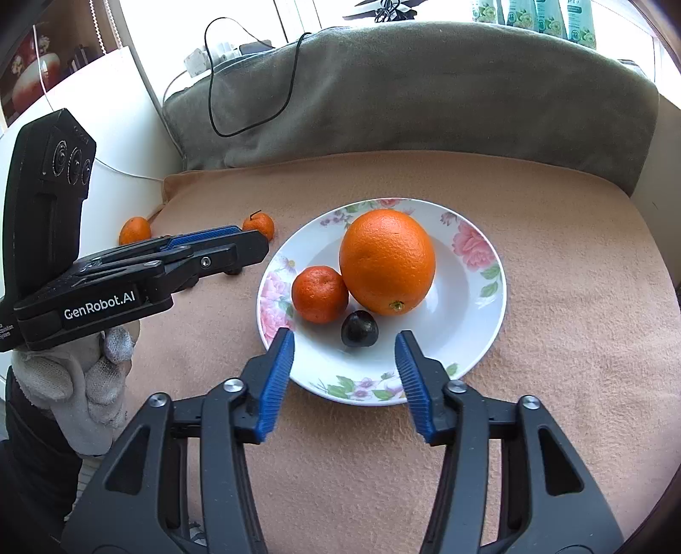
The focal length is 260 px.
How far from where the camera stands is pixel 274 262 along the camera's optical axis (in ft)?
0.699

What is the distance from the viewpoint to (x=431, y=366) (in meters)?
0.090

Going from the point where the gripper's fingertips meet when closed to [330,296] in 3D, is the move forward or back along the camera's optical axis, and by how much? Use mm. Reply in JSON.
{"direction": "forward", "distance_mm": 44}

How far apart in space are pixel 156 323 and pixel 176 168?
1.295 feet

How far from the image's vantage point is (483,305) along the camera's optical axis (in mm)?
151

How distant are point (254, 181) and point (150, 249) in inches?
11.02

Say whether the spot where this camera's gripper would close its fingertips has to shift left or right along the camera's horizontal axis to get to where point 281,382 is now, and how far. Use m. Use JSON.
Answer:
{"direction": "left", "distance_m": 0.025}

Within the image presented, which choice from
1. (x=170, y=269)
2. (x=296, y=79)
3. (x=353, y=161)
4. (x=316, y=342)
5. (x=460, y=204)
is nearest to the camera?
(x=170, y=269)

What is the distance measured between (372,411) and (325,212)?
214 mm

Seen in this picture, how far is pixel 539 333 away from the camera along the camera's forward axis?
14.5 cm

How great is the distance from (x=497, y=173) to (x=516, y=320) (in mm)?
193

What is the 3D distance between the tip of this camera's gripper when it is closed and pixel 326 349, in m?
0.047

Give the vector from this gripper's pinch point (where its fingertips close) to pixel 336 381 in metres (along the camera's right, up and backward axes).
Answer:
(-0.004, -0.028, -0.013)

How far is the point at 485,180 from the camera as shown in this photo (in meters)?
0.259

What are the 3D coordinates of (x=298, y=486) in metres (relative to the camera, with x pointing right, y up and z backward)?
(-0.027, -0.134, -0.120)

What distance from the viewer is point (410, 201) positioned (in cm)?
22.5

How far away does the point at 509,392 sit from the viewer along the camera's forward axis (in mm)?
128

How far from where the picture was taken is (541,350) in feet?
0.447

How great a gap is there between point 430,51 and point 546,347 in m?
0.298

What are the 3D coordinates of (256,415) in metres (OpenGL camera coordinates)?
(-0.026, -0.044, -0.068)

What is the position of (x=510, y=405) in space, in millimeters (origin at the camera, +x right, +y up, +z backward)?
(57, -46, -67)

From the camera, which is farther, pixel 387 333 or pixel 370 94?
pixel 370 94

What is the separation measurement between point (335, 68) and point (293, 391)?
1.086 feet

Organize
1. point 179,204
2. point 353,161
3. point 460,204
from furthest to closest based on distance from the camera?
point 179,204, point 353,161, point 460,204

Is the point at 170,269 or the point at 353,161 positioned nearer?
the point at 170,269

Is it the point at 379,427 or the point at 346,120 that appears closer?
the point at 379,427

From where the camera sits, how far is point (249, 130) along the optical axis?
355mm
